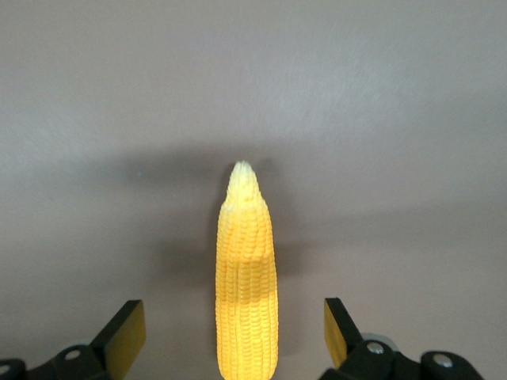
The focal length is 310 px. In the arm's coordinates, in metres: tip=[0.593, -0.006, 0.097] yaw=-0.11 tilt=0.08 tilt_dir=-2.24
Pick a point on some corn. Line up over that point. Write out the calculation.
Corn: pixel (245, 280)
Spot straight below the gripper: (242, 262)
Offset right in the picture ≈ 0.002 m
Offset up in the picture ≈ -0.014 m
Picture right, in the arm's axes = (cos(yaw), sin(yaw)) = (cos(-0.11), sin(-0.11)) = (0.994, -0.110)
Picture up, in the arm's axes = (-sin(yaw), cos(yaw)) = (0.110, 0.994)
Move = offset right × picture right + offset up × picture up = 0.002 × (0.994, -0.110) + (-0.014) × (0.110, 0.994) = (0.000, -0.014) m
New position = tip + move = (0.593, -0.006) + (0.000, -0.014) = (0.593, -0.020) m
Distance to move = √(0.000² + (-0.014)²) = 0.014 m
Lined up before the move (within 0.02 m)? 0.014 < 0.02, so yes
